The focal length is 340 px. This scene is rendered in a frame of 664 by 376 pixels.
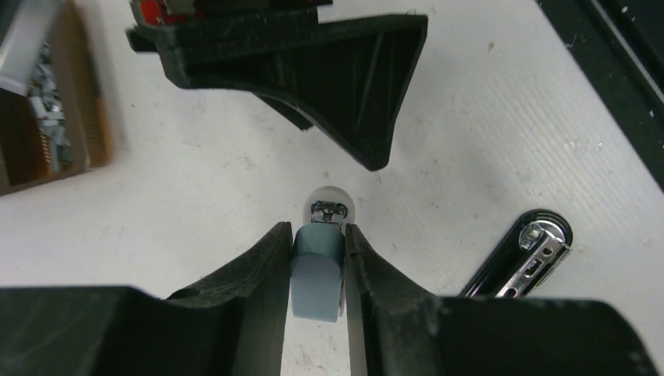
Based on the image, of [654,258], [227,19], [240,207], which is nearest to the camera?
[227,19]

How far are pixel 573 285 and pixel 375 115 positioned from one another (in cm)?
19.9

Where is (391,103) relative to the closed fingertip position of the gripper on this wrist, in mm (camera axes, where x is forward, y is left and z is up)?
(13, -35, 59)

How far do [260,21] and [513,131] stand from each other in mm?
208

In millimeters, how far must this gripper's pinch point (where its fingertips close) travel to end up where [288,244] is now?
25

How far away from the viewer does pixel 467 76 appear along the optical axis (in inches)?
9.77

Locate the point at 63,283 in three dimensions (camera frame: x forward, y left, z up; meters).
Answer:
(0.400, 0.319, -0.109)

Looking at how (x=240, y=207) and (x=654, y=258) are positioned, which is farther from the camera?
(x=240, y=207)

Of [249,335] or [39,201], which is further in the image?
[39,201]

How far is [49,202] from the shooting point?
15.55 inches

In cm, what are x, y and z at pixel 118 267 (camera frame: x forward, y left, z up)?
(37.0, 23.3, -8.3)

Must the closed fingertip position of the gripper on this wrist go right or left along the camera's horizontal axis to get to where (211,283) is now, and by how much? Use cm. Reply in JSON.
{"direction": "left", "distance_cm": 2.4}

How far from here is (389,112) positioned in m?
0.165

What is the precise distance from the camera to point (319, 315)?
151 millimetres

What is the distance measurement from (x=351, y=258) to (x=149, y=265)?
327mm

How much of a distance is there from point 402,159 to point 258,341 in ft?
0.703

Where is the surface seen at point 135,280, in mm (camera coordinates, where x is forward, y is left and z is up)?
(365, 212, -96)

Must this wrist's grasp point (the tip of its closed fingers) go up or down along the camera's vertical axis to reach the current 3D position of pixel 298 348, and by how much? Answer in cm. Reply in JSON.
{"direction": "down", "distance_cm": 12.6}

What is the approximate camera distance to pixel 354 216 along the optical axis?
279mm

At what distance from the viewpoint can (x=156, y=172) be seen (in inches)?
13.51

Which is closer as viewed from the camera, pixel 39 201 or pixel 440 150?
pixel 440 150

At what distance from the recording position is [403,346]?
0.040 metres

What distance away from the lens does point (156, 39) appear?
0.095 m

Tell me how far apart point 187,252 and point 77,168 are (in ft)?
0.413

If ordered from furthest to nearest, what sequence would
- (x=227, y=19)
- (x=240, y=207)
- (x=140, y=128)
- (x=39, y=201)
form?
(x=39, y=201)
(x=140, y=128)
(x=240, y=207)
(x=227, y=19)

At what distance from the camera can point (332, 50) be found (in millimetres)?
132

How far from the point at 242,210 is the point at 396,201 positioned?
14.2 centimetres
